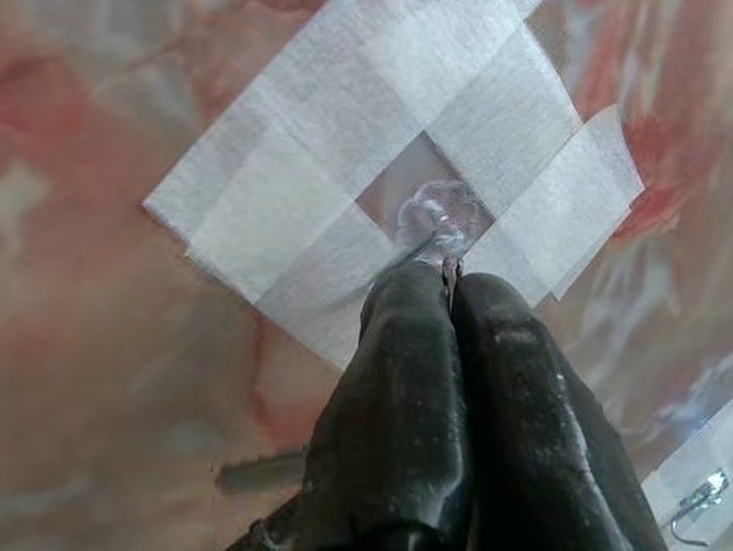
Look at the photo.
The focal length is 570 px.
camera to the small hook at (x=700, y=497) distance pls
[inches] -> Around 9.9 inches.
Could you estimate how far pixel (x=262, y=423) is from the camera in inches? -> Estimated at 5.7 inches.
Which one's nearer, pixel (x=131, y=53) or pixel (x=544, y=175)? -> Pixel (x=131, y=53) is the nearer one.
distance from camera to pixel (x=672, y=456) in inches? -> Somewhere near 9.0 inches.
Estimate the camera's range to pixel (x=375, y=229). [inches] -> The depth is 5.2 inches.
